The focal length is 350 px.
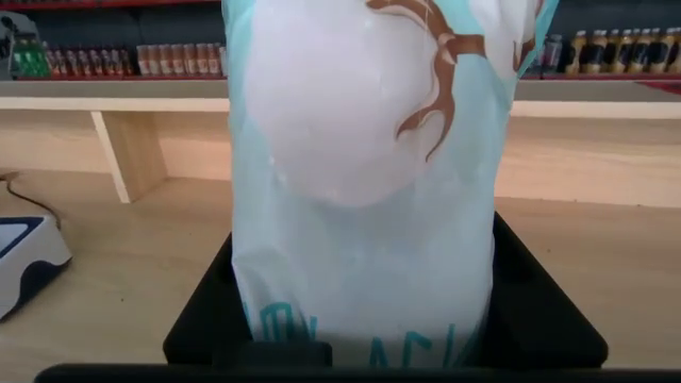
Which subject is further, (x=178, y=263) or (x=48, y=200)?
(x=48, y=200)

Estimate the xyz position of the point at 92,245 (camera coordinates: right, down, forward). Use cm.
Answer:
(-32.8, 7.2, 45.6)

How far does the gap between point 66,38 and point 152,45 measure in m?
0.771

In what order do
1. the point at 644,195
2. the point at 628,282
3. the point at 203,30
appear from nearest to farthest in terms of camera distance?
1. the point at 628,282
2. the point at 644,195
3. the point at 203,30

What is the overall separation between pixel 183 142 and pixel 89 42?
7.910ft

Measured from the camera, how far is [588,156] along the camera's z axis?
18.86 inches

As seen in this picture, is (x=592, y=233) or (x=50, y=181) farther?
(x=50, y=181)

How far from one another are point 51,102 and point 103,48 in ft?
6.748

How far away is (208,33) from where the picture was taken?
2.186 metres

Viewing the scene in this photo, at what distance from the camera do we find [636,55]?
5.296ft

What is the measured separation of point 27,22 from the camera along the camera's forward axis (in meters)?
2.156

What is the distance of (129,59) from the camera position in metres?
2.167

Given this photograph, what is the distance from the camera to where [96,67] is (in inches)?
84.84

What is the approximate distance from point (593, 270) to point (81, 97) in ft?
2.268

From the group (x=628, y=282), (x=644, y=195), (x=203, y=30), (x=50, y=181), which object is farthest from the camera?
(x=203, y=30)

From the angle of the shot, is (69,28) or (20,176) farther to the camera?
(69,28)

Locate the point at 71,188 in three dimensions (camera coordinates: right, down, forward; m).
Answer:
(-0.471, -0.004, 0.605)

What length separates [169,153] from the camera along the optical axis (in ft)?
1.988

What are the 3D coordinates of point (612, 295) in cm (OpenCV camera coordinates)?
(28.7, 10.9, 36.1)

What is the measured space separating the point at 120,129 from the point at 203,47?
69.53 inches

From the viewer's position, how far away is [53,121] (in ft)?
2.053

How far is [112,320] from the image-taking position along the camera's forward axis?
34.5cm

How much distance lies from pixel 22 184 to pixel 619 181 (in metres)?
0.989
